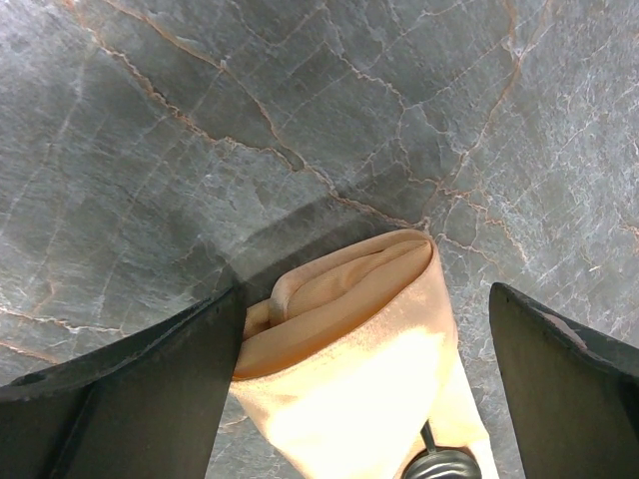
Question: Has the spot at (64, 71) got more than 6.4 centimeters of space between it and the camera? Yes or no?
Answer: Yes

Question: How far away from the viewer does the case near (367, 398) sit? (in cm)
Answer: Approx. 16.1 centimeters

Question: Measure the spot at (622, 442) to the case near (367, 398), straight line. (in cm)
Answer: Approx. 10.4 centimeters

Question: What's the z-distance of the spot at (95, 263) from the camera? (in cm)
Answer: Approx. 13.4 centimeters

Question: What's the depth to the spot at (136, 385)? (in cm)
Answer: Approx. 8.6 centimeters

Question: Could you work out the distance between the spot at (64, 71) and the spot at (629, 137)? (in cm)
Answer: Approx. 20.0 centimeters

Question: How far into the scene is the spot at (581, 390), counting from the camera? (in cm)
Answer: Approx. 7.9 centimeters

